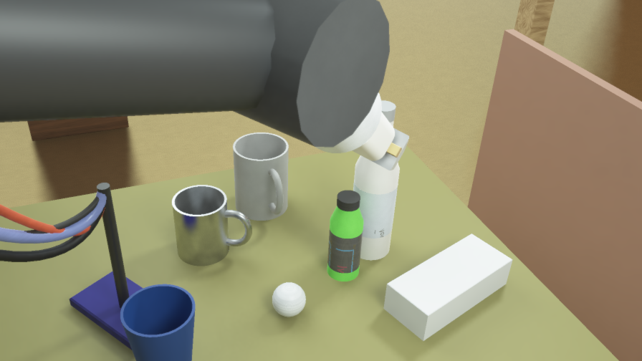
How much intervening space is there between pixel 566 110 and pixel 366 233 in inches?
17.09

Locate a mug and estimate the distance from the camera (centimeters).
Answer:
(207,229), 84.6 centimeters

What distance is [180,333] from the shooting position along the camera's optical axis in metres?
0.653

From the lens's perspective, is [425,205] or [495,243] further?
[425,205]

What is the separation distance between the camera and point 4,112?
0.902 ft

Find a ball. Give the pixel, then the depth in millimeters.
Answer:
[289,299], 780 millimeters

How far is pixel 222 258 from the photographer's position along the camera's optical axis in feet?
2.922

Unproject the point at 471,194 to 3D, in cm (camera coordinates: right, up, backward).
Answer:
(32.6, -3.0, -137.0)

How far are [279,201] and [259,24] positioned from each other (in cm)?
57.3

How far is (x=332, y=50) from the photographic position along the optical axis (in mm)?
366

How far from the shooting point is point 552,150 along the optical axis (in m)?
1.105

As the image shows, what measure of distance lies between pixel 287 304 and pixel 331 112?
0.438m

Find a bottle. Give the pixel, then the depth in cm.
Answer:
[345,237], 82.1 cm

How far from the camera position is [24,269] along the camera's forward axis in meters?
0.858

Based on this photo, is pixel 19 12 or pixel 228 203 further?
pixel 228 203

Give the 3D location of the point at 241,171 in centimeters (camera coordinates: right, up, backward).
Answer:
(-11.7, 1.3, -93.0)

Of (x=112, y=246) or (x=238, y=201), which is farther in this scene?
(x=238, y=201)

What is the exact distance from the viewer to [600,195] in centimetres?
101.8

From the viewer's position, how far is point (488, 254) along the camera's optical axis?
85.3 cm

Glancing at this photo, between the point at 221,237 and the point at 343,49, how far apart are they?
54.0 centimetres
